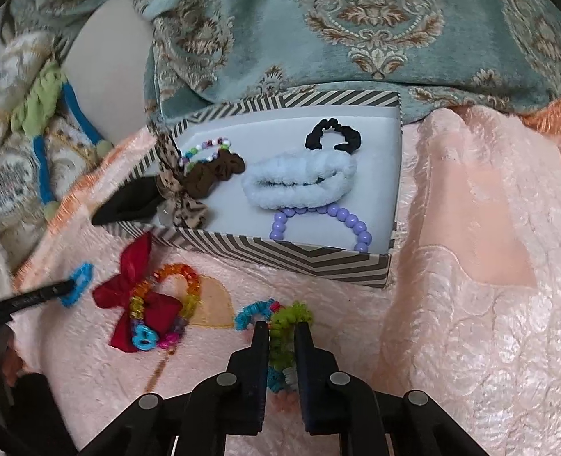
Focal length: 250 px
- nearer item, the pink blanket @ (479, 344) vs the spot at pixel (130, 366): The pink blanket @ (479, 344).
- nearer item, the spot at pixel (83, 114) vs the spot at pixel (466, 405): The spot at pixel (466, 405).
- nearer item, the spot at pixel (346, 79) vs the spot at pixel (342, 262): The spot at pixel (342, 262).
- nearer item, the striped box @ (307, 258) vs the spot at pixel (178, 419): The spot at pixel (178, 419).
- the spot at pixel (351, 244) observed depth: 165 millimeters.
